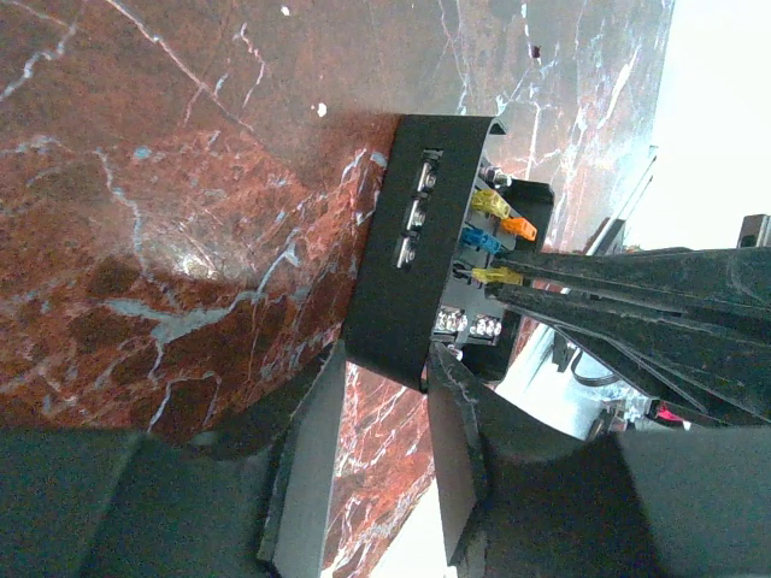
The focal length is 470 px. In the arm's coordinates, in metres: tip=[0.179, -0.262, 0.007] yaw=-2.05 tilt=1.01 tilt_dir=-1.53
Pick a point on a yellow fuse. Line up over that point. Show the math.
Yellow fuse: at (501, 273)
Where the gripper would land: (367, 347)
Offset right in the picture ≈ 0.035 m
Offset up in the picture ≈ 0.020 m
Picture right, in the arm's axes = (cos(yaw), sin(yaw)) = (cos(-2.05), sin(-2.05)) = (-0.461, -0.887)
Picture up, in the arm's axes = (-sin(yaw), cos(yaw)) = (0.887, -0.461)
Move = offset right · picture right + offset up · picture up = 0.035 · (-0.461, -0.887) + 0.020 · (0.887, -0.461) = (0.002, -0.040) m
New position = tip + move = (0.179, -0.262) + (0.002, -0.040) = (0.181, -0.302) m
Distance to move = √(0.002² + (-0.040)²) = 0.040 m
Lined up already (within 0.02 m)? 0.040 ≥ 0.02, so no
